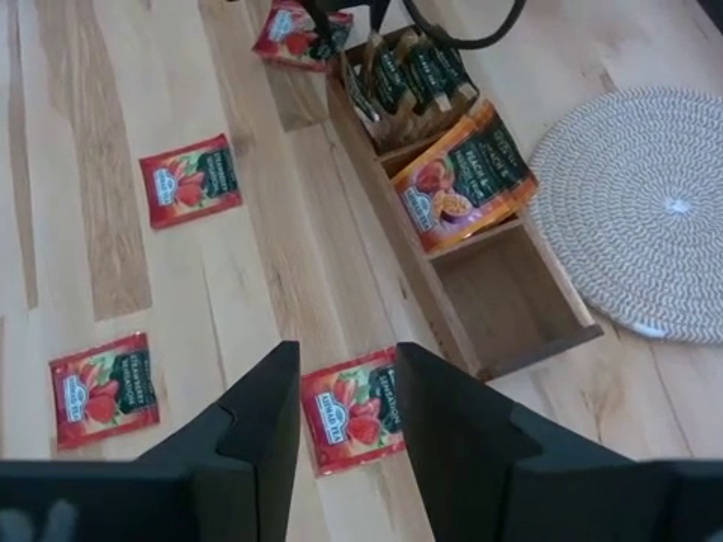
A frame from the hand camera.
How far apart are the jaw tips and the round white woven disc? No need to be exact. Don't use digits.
thirty-four centimetres
